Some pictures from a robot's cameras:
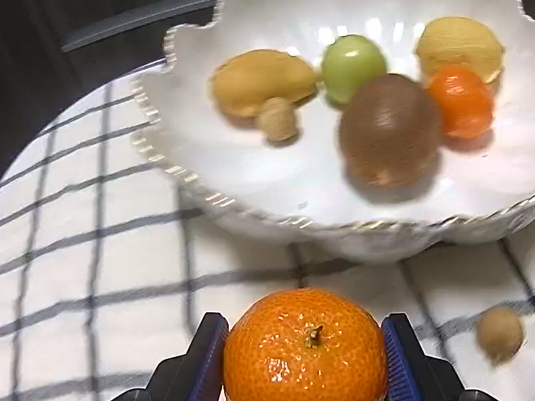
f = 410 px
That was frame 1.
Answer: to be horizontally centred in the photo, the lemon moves left.
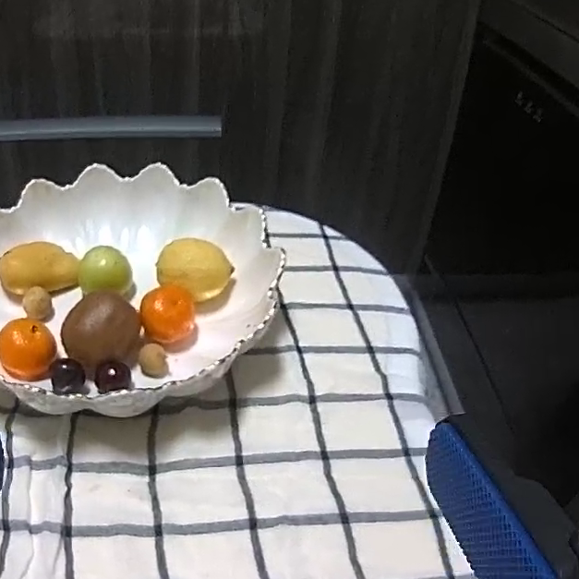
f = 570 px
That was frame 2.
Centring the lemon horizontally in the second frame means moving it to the right.
